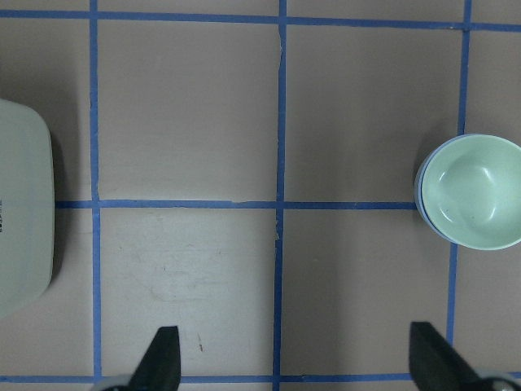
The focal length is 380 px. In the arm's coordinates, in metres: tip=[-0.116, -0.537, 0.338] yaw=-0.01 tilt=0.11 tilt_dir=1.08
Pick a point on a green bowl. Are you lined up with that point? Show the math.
Green bowl: pixel (470, 183)
Going straight down, the gripper lands at: (262, 235)
Error right in the picture ≈ 0.276 m
Error up in the picture ≈ 0.064 m
Picture right, in the arm's axes = (cos(yaw), sin(yaw)) = (cos(-0.01), sin(-0.01)) = (1.000, -0.010)
Picture up, in the arm's axes = (-sin(yaw), cos(yaw)) = (0.010, 1.000)
Move = error right × picture right + error up × picture up = 0.276 × (1.000, -0.010) + 0.064 × (0.010, 1.000) = (0.277, 0.061) m
Target = tip + move = (-0.116, -0.537) + (0.277, 0.061) = (0.161, -0.476) m
Distance to move = √(0.277² + 0.061²) = 0.284 m
Lined up (within 0.02 m)? 0.284 ≥ 0.02, so no
